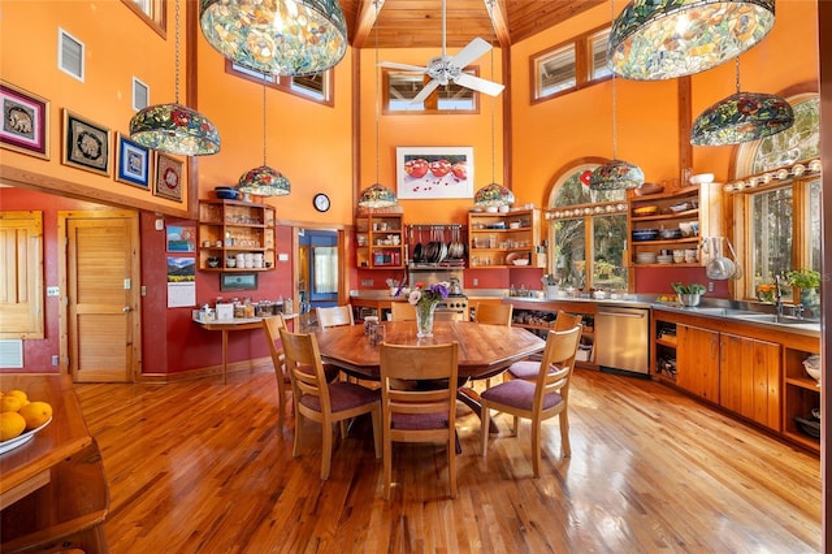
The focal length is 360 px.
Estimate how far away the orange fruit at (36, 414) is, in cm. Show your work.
Edges: (23, 419), (52, 407)
Real size ≈ 9.2 cm
Apparent size = √((52 − 23)² + (419 − 407)²) = 31 px
Distance from the camera = focal length × real size / apparent size = 360 × 9.2 / 31 = 106.8 cm
